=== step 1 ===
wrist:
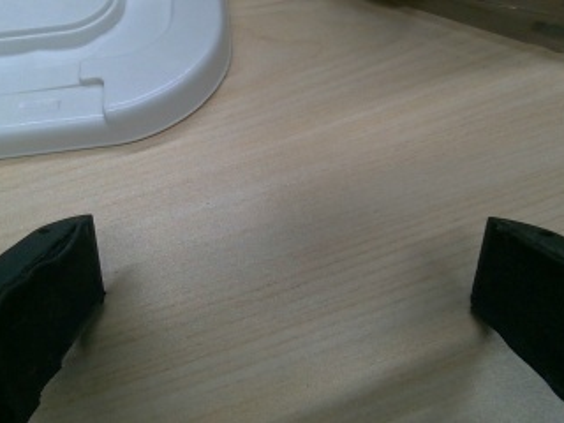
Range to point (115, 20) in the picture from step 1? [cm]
about 12.7 centimetres
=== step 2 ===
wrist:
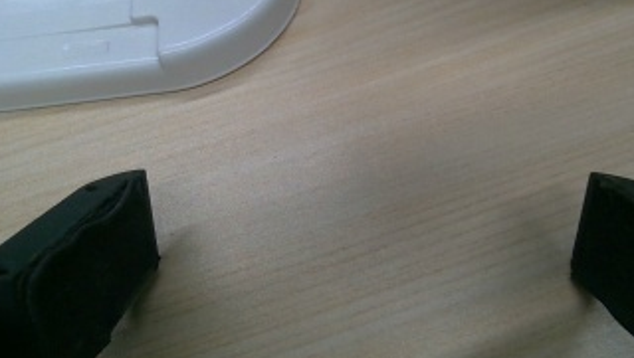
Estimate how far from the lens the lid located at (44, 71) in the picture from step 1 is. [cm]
about 11.6 centimetres
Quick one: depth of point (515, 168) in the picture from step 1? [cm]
about 12.2 centimetres
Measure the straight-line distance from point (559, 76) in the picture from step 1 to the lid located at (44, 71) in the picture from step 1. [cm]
about 17.3 centimetres
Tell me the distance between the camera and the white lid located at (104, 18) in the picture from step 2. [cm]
about 11.9 centimetres
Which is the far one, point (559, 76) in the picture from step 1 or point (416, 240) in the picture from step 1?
point (559, 76) in the picture from step 1
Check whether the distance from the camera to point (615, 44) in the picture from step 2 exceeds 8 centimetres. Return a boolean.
true
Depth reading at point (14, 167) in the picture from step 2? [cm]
about 11.2 centimetres
